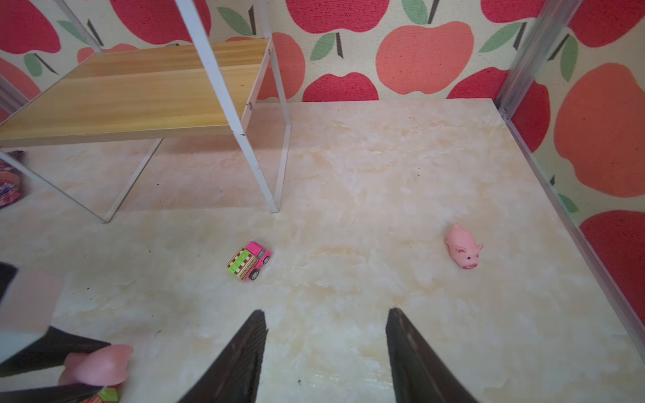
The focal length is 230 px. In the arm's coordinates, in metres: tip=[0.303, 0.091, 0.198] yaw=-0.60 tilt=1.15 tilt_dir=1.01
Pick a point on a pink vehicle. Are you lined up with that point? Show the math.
Pink vehicle: at (252, 258)
Going straight down, the gripper lands at: (340, 360)
Error right in the image ≈ -0.103 m
Error up in the image ≈ 0.098 m
Image right, in the arm's axes = (cos(yaw), sin(yaw)) = (cos(-0.60), sin(-0.60)) = (0.825, -0.565)
Image up, in the arm's axes = (-sin(yaw), cos(yaw)) = (0.565, 0.825)
Move = error right * image right + error up * image up = -0.103 * (0.825, -0.565) + 0.098 * (0.565, 0.825) = (-0.030, 0.139) m
Goal = tip + move = (0.303, 0.091) + (-0.030, 0.139) = (0.273, 0.230) m
Distance to move = sqrt((-0.030)^2 + 0.139^2) = 0.142 m
Lined up (within 0.02 m)? 0.142 >= 0.02, so no
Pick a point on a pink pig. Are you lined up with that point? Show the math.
Pink pig: at (464, 248)
Going straight down, the gripper lands at: (340, 360)
Error right in the image ≈ 0.158 m
Error up in the image ≈ 0.101 m
Image right, in the arm's axes = (cos(yaw), sin(yaw)) = (cos(-0.60), sin(-0.60)) = (0.825, -0.565)
Image up, in the arm's axes = (-sin(yaw), cos(yaw)) = (0.565, 0.825)
Move = error right * image right + error up * image up = 0.158 * (0.825, -0.565) + 0.101 * (0.565, 0.825) = (0.187, -0.006) m
Goal = tip + move = (0.303, 0.091) + (0.187, -0.006) = (0.490, 0.085) m
Distance to move = sqrt(0.187^2 + (-0.006)^2) = 0.187 m
Lined up (within 0.02 m)? 0.187 >= 0.02, so no
